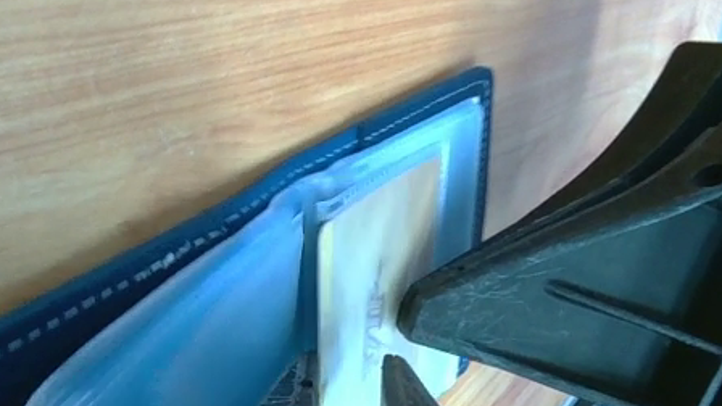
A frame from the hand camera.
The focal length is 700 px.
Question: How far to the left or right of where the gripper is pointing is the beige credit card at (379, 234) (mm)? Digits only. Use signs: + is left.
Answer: -7

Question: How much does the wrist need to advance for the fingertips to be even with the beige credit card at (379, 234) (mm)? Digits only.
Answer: 28

